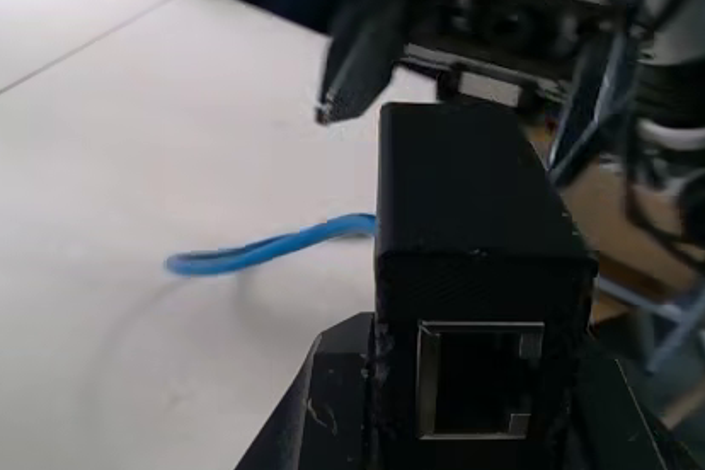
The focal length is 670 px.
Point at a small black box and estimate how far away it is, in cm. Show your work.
Position in the image: (486, 273)
Endpoints: (374, 372), (573, 379)
Span in the image = √((573 - 374)² + (379 - 372)²) = 199 px
Physical span ≈ 2.0 cm
Depth = focal length · physical span / span in the image = 670 · 2.0 / 199 = 6.7 cm
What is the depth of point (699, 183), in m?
0.318
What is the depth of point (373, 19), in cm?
18.1
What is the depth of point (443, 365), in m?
0.068
